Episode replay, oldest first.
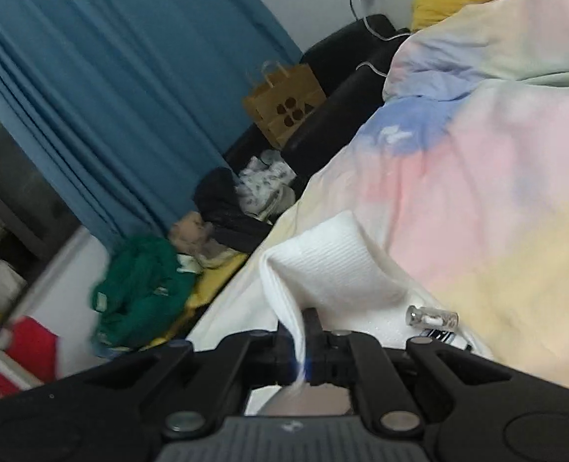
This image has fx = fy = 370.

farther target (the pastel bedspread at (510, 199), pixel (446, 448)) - The pastel bedspread at (510, 199).
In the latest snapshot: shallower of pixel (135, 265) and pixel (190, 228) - Pixel (135, 265).
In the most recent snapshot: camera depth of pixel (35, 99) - 47.1 in.
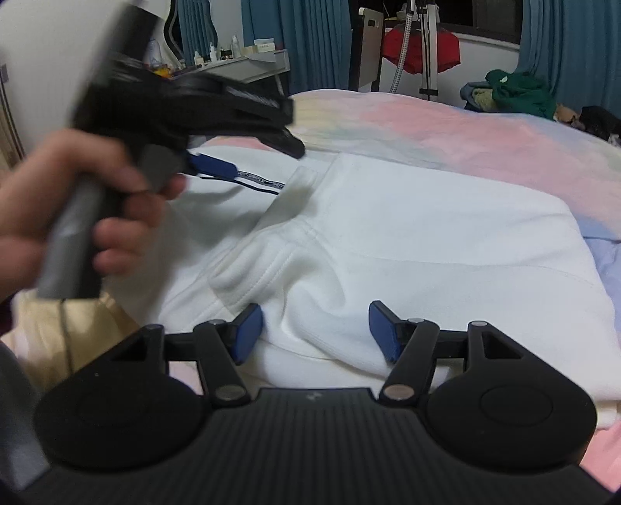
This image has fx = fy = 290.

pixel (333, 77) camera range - 63.6 in.
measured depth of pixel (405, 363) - 2.7 in.
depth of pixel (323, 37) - 58.4 in.
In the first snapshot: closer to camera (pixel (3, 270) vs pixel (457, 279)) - Pixel (457, 279).
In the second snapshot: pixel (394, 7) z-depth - 62.0 in.
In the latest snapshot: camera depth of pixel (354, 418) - 2.1 in.
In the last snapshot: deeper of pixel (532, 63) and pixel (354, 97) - Pixel (532, 63).
